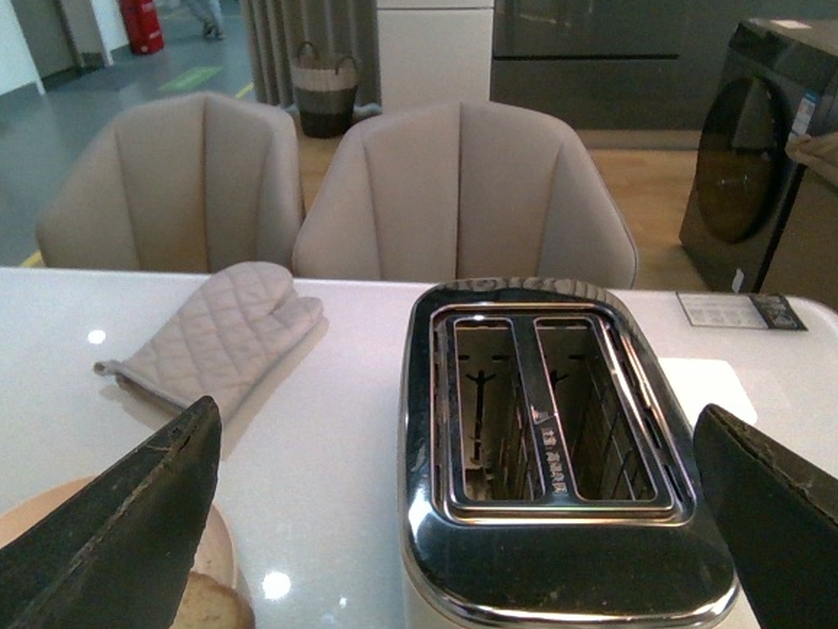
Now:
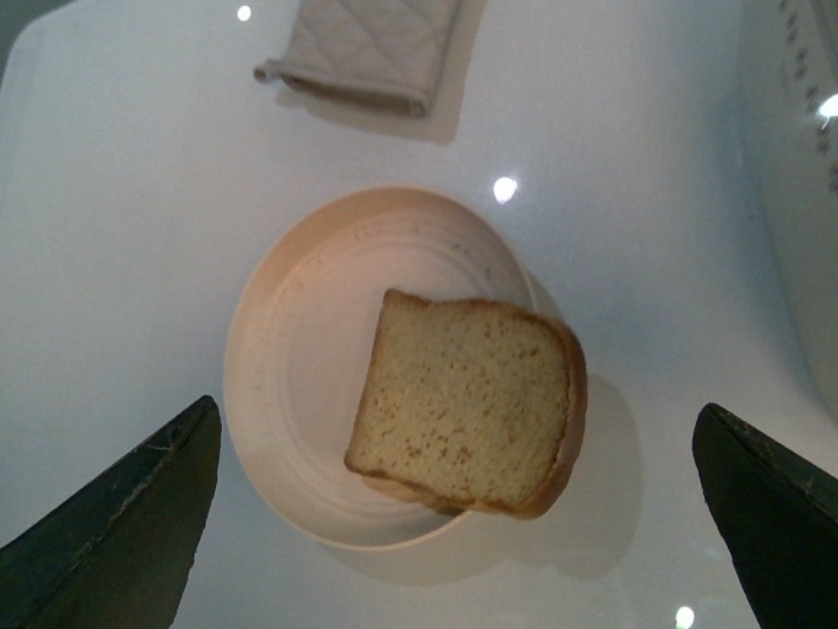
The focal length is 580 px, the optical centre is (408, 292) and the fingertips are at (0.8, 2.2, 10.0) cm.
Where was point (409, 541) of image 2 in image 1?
out of view
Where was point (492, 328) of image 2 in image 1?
[192, 595]
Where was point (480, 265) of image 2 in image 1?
[205, 555]
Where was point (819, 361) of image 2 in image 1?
out of view
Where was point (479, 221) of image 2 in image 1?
[218, 515]
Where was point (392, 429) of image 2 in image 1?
out of view
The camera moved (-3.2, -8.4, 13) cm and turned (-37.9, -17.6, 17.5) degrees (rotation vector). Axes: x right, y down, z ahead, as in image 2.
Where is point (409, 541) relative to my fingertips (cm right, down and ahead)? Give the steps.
Match in image 1: out of view, so can't triangulate
Depth ≈ 31.5 cm
Right of the camera = (x - centre x) × depth / focal length = (409 - 408) × 31.5 / 580 = 0.1 cm
Down from the camera = (y - centre y) × depth / focal length = (541 - 292) × 31.5 / 580 = 13.5 cm
From the fingertips = (right, down, depth) - fingertips = (0.1, 13.5, 31.5) - (0.8, 2.2, 10.0) = (-0.7, 11.3, 21.5) cm
Would the fingertips close on that exact spot? no
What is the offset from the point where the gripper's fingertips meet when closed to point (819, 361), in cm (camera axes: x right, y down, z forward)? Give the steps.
Match in image 1: out of view, so can't triangulate
Depth ≈ 25.9 cm
Right of the camera ≈ 18.6 cm
Down from the camera ≈ 3.1 cm
From the fingertips = (right, down, depth) - fingertips = (18.6, 3.1, 25.9) - (0.8, 2.2, 10.0) = (17.8, 0.9, 15.9) cm
Would the fingertips close on that exact spot? no
